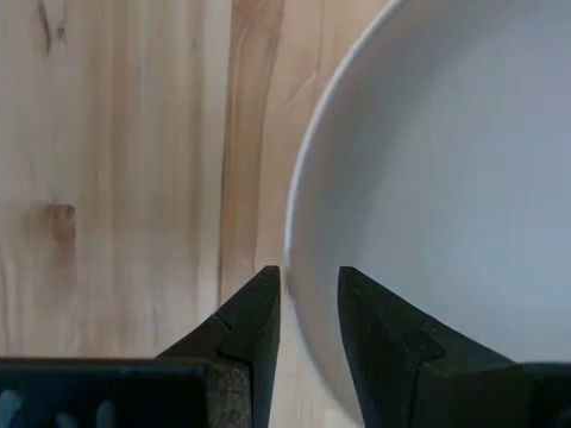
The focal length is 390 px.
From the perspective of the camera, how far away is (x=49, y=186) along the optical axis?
117mm

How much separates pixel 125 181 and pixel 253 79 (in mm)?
52

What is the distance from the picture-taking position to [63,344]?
0.419 ft

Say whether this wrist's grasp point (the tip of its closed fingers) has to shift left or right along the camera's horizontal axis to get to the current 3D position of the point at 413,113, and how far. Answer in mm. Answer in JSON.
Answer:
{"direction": "right", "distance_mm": 35}

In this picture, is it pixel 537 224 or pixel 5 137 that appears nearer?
pixel 5 137

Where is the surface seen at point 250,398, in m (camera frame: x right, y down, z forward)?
(-0.005, 0.027, 0.056)

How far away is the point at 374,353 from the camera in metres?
0.079

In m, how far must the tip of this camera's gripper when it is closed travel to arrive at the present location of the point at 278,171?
0.041

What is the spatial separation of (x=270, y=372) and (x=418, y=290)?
0.275 feet

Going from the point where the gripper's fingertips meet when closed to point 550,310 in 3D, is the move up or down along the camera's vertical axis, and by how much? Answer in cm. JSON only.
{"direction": "down", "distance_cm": 1.9}

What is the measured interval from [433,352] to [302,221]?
7.2 cm

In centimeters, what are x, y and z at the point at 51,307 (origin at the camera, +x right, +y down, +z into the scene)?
(-7.7, 3.1, 12.4)

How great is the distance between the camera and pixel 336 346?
138 millimetres

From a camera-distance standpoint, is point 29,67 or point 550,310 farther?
point 550,310

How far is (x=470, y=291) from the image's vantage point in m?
0.150

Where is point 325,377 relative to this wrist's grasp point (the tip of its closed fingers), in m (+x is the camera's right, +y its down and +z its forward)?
(0.006, 0.038, 0.028)

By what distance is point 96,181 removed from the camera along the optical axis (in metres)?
0.119

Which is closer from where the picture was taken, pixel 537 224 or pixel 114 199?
pixel 114 199

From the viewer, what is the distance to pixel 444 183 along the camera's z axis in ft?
0.457

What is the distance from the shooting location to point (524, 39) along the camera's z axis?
130mm

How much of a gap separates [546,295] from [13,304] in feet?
0.643

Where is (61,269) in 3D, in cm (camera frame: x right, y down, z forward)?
(-7.3, 1.8, 12.3)

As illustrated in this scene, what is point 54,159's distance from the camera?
116mm

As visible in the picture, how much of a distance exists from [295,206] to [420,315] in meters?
0.060

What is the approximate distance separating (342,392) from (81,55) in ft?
0.459
